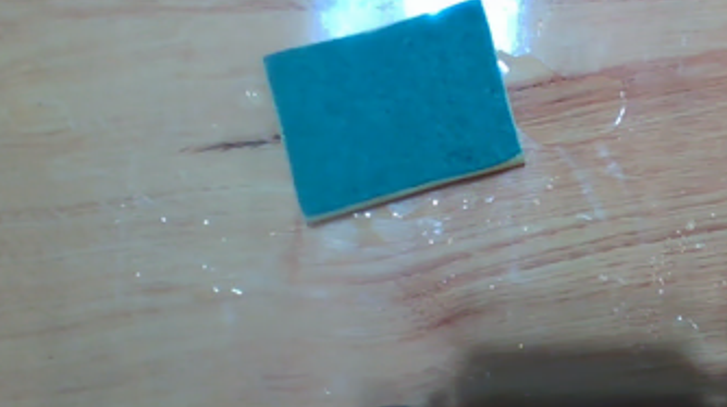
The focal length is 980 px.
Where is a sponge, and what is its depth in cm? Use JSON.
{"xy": [390, 103], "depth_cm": 40.2}
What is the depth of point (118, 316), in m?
0.429
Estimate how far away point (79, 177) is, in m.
0.428
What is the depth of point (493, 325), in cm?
42.8
